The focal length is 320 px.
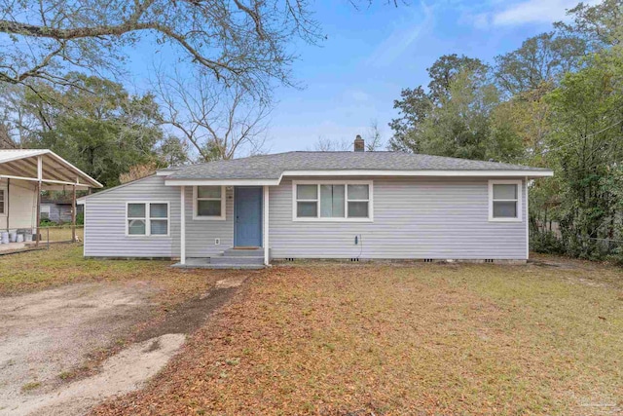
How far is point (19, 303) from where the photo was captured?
18.2 ft

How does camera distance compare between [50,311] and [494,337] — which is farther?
[50,311]

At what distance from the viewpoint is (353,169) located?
354 inches

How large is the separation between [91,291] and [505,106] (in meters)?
20.5

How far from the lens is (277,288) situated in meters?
6.41

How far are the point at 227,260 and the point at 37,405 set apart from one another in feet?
20.6

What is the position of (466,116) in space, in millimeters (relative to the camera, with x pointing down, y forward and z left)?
(-5245, 18359, -8899)

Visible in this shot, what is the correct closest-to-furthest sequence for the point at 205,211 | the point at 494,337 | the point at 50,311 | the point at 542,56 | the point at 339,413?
the point at 339,413 → the point at 494,337 → the point at 50,311 → the point at 205,211 → the point at 542,56

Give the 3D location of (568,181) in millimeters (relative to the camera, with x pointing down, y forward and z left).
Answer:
(-835, 10172, -8146)

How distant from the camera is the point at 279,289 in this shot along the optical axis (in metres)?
6.33

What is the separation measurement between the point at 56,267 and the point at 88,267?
869 millimetres

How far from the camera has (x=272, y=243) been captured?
952 cm

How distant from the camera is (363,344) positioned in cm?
370

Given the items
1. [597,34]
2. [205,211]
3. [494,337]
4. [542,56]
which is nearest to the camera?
[494,337]

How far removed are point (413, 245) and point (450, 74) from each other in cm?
2626

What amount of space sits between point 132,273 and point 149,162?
20371 mm

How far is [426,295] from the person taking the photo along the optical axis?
5.94m

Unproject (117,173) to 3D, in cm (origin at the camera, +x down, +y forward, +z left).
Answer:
(-288, 2706, 1641)

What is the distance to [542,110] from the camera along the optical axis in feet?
56.2

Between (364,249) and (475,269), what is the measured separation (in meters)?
2.97

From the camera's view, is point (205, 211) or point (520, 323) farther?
point (205, 211)

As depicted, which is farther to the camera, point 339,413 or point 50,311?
point 50,311

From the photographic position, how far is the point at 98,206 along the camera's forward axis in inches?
384
